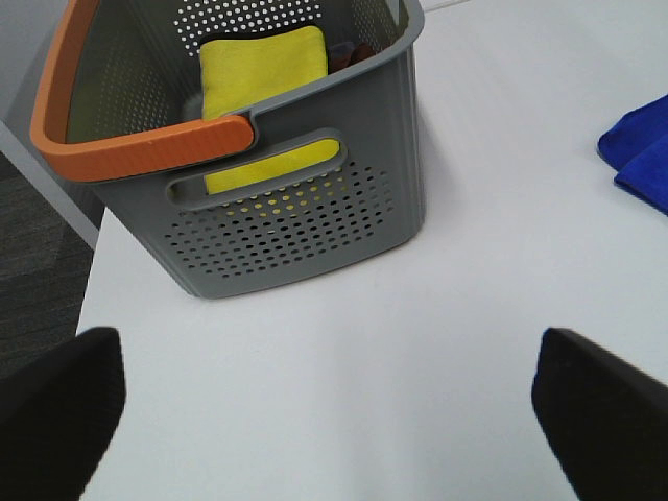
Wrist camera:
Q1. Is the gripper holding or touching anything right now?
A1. No, the gripper is open with nothing between its fingers.

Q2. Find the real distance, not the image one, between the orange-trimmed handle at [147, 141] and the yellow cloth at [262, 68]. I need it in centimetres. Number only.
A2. 29.2

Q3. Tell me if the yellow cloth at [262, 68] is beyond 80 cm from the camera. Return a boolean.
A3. false

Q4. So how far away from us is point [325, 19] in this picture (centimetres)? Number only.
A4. 58.0

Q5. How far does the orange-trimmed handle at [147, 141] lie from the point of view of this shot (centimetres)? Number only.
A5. 28.2

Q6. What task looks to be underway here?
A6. Probably putting folded cloths in a basket

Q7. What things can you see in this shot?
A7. A grey perforated basket with an orange handle, a folded yellow cloth and something dark brown inside it, a blue cloth, a white table and two black gripper fingers.

